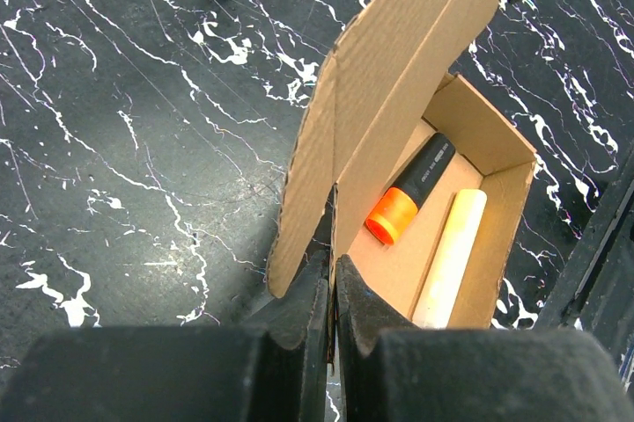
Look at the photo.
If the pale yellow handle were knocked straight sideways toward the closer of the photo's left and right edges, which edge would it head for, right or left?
right

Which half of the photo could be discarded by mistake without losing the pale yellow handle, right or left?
left

